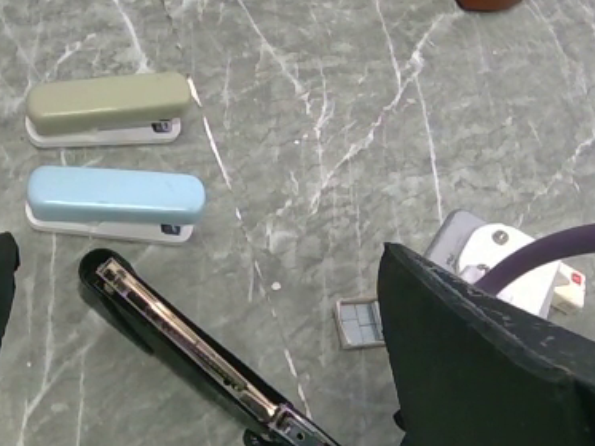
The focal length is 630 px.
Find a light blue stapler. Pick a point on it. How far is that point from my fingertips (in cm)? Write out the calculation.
Where the fingertips would meet: at (194, 253), depth ≈ 14.9 cm
Light blue stapler: at (131, 206), depth ≈ 36.6 cm
Ahead = object depth - fingertip depth = 36.6 - 14.9 = 21.7 cm
Right of the fingertips ≈ -4.5 cm
Down from the fingertips ≈ -0.2 cm
Total distance = sqrt(ahead^2 + right^2 + down^2) = sqrt(21.7^2 + (-4.5)^2 + (-0.2)^2) = 22.2 cm
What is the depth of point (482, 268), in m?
0.23
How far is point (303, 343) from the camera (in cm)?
40.7
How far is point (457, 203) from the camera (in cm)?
50.9
